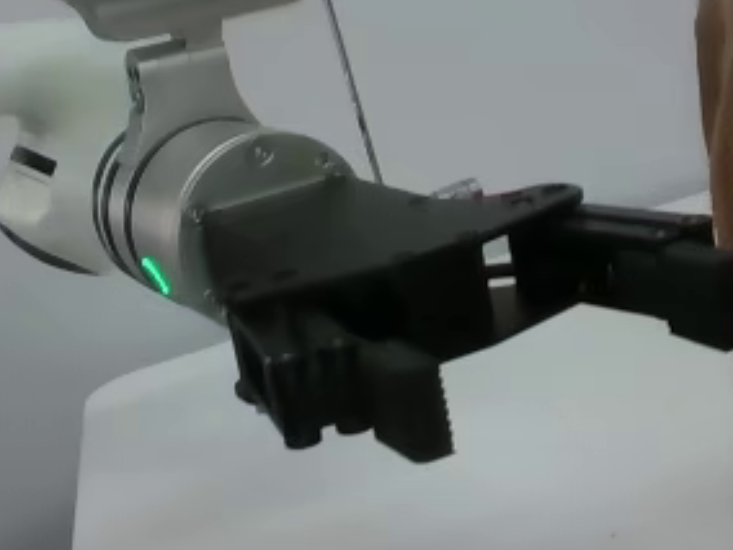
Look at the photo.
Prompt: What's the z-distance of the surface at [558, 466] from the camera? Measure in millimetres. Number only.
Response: 603

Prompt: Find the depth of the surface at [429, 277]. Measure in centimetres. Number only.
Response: 34.8

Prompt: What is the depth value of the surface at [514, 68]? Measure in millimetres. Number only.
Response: 852

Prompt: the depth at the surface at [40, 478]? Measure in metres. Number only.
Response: 0.895

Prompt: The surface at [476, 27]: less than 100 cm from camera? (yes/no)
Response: yes

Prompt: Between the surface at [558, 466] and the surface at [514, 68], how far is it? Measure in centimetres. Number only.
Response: 31.1

